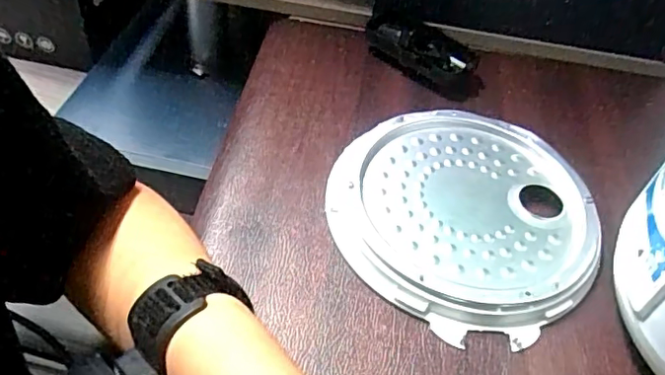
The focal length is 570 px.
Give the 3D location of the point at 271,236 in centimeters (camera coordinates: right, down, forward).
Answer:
(-4.3, 3.5, 40.4)

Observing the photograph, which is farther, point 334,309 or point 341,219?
point 341,219

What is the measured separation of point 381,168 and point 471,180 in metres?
0.072

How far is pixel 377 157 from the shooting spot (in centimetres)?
44.0

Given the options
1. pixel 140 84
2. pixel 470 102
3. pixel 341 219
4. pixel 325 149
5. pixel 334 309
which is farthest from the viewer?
pixel 140 84

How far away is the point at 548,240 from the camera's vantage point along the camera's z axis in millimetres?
408

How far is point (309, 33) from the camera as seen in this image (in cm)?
59.1

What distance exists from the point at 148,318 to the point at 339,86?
1.021 ft

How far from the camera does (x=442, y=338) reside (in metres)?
0.363

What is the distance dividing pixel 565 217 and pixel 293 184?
8.08 inches

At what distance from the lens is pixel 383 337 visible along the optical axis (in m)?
0.361

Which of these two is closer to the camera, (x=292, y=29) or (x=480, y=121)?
(x=480, y=121)

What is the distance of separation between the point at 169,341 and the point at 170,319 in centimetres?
1.2

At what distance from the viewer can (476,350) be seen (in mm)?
359

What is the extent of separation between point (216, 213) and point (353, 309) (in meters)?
0.122

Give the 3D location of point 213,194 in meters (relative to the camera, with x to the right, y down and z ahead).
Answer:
(-0.088, 0.006, 0.423)

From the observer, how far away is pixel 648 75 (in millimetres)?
590

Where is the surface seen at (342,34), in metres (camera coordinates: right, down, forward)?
(0.011, -0.159, 0.588)

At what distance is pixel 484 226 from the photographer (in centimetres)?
41.0

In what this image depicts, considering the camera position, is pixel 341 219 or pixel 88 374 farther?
pixel 341 219

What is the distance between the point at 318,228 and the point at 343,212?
22 millimetres

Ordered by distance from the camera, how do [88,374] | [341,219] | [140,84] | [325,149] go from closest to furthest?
1. [88,374]
2. [341,219]
3. [325,149]
4. [140,84]

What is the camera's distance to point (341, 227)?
1.336 feet
